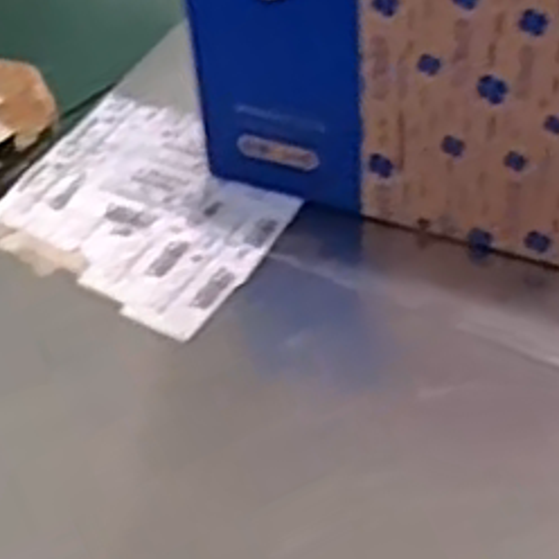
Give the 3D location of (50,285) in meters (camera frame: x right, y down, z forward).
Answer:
(-0.220, 0.006, 1.294)

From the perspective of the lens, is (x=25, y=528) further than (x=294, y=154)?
No

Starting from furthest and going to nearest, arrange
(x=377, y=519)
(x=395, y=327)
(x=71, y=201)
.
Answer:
(x=71, y=201)
(x=395, y=327)
(x=377, y=519)

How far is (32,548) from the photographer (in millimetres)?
1125

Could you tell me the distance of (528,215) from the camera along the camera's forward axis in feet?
4.057

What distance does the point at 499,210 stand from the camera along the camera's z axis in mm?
1245

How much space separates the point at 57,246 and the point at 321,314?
0.274 meters

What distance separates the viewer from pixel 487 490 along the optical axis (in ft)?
3.531

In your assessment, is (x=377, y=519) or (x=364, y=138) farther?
(x=364, y=138)

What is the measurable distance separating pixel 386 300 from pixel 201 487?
0.261 m

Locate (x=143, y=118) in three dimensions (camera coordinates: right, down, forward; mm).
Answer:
(-145, -171, 1452)

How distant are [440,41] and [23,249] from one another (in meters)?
0.460

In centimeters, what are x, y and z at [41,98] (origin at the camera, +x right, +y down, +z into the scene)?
(-39.8, -30.2, 228.4)

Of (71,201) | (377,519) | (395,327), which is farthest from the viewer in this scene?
(71,201)

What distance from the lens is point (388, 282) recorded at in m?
1.273

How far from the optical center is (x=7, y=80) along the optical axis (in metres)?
2.295

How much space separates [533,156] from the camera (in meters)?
1.184

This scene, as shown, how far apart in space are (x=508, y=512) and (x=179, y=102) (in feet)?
2.018

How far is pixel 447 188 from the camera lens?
1246mm

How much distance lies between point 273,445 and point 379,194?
29.1 cm

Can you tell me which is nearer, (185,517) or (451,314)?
(185,517)

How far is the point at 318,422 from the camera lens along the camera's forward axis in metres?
1.135

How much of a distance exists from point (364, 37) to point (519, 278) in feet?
0.922
